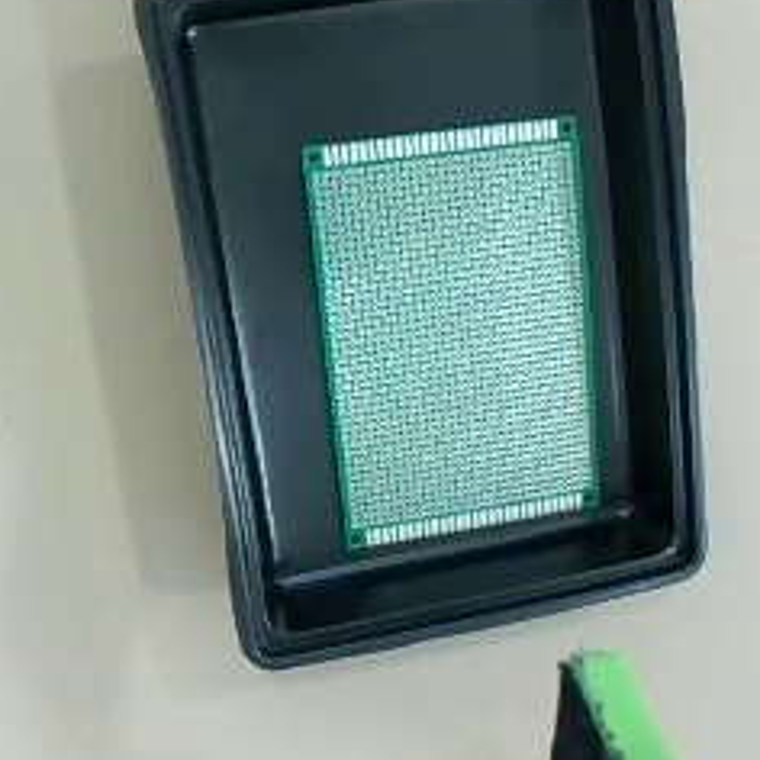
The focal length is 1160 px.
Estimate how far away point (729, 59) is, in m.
0.318
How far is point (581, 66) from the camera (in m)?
0.312
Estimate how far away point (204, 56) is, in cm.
30.1
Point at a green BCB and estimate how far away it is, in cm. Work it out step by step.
Location: (455, 336)
Endpoints: (439, 132), (483, 526)
Apparent span = sqrt((483 - 439)^2 + (526 - 132)^2) = 396 px
True span ≈ 11.7 cm
Distance from the camera = focal length * true span / apparent span = 1160 * 11.7 / 396 = 34.3 cm
